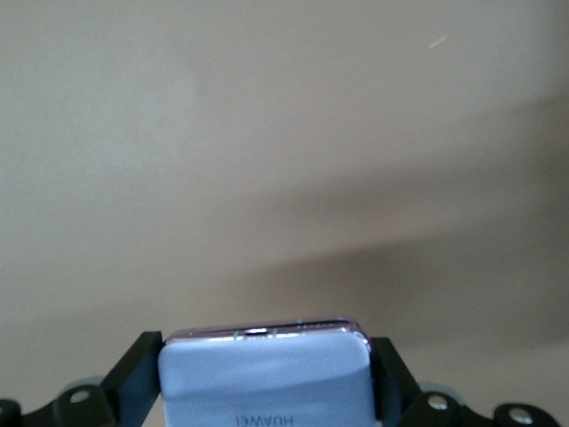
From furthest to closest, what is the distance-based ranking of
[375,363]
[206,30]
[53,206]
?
[53,206] → [206,30] → [375,363]

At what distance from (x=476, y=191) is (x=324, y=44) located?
17.0cm

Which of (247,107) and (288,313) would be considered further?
(288,313)

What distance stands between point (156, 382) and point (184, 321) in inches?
7.77

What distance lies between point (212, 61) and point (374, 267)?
20.8 centimetres

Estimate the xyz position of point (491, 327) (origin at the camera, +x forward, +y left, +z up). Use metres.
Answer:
(0.344, -0.179, -0.098)

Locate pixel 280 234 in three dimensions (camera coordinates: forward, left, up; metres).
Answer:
(0.328, 0.003, -0.017)

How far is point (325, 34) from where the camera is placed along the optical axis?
11.94 inches

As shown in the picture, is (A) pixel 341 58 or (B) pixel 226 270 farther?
(B) pixel 226 270

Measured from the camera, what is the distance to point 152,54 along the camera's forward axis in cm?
30.4

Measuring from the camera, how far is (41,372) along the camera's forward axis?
344 millimetres

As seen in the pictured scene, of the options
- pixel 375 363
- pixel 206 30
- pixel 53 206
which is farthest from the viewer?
pixel 53 206

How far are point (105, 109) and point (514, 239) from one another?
34.5 centimetres

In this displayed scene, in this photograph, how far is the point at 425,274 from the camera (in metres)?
0.335

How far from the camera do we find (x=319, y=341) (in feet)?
0.461

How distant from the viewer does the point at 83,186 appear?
319mm

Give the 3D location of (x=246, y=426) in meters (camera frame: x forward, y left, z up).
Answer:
(0.145, 0.013, -0.075)

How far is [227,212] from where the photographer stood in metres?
0.324

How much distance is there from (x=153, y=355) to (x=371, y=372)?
0.077 m

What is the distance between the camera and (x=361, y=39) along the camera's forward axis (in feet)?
0.998

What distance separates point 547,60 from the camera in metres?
0.308

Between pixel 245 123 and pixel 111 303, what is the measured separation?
0.600 feet

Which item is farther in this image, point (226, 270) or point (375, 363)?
point (226, 270)
